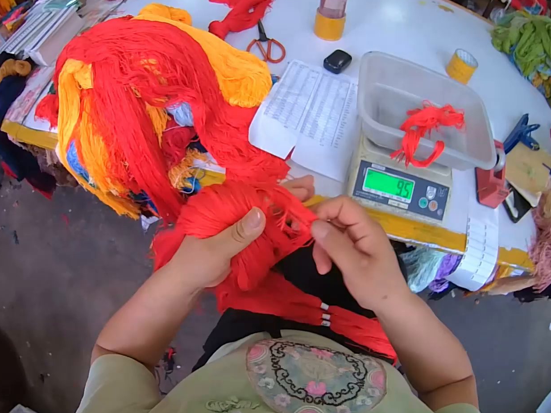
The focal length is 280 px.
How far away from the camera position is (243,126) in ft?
1.668

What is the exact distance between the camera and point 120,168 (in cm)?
47.7

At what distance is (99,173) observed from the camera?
0.467m

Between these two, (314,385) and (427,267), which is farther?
(427,267)

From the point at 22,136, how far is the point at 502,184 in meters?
1.220

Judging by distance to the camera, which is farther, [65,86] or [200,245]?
[65,86]

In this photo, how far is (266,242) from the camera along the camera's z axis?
27.7 centimetres

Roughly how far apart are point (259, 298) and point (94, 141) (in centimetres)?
45.0

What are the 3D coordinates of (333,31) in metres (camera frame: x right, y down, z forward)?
(0.159, -0.465, 0.621)

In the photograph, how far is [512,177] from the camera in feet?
1.663

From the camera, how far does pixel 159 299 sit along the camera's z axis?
26.7 cm

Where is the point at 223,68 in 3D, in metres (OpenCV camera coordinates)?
(-0.103, -0.276, 0.499)

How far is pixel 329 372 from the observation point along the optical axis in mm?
230

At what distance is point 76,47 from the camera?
349 millimetres

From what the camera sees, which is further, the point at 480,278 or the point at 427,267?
the point at 427,267

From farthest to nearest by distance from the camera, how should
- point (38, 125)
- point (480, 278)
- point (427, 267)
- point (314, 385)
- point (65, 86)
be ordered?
point (427, 267), point (38, 125), point (480, 278), point (65, 86), point (314, 385)

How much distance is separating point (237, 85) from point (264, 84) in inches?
2.20

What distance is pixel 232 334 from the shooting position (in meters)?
0.509

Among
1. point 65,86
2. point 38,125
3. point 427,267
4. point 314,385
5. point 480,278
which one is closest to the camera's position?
point 314,385

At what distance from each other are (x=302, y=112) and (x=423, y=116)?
0.803 ft

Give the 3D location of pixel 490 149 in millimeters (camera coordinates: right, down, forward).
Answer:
(386, -97, 375)

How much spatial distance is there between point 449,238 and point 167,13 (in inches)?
28.62

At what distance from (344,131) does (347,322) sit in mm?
383
